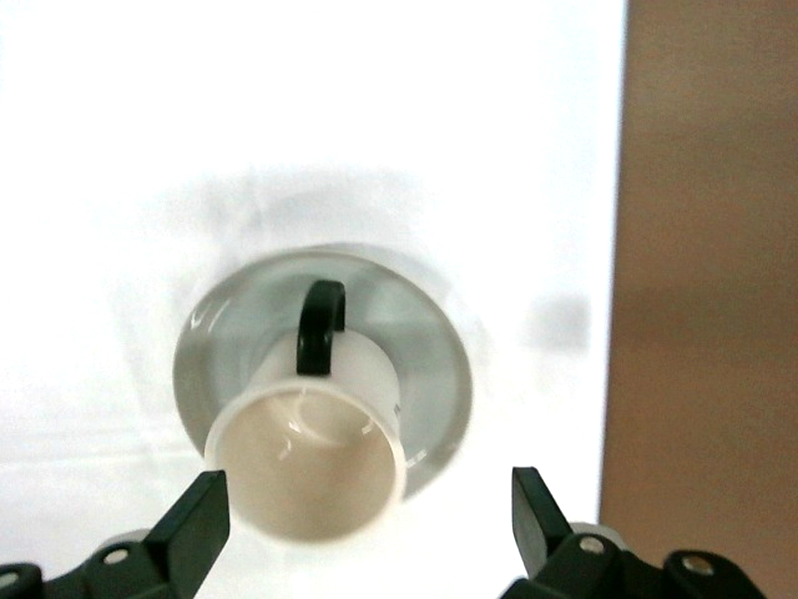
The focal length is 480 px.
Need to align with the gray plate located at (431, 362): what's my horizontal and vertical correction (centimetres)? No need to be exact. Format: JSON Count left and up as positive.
{"left_cm": -3, "up_cm": 1}
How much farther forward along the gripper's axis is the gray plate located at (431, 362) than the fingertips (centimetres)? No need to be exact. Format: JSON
{"answer_cm": 13}
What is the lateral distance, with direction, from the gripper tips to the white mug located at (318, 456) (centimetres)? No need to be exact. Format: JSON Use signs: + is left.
{"left_cm": 4}
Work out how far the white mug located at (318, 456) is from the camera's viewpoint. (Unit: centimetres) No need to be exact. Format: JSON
{"answer_cm": 30}
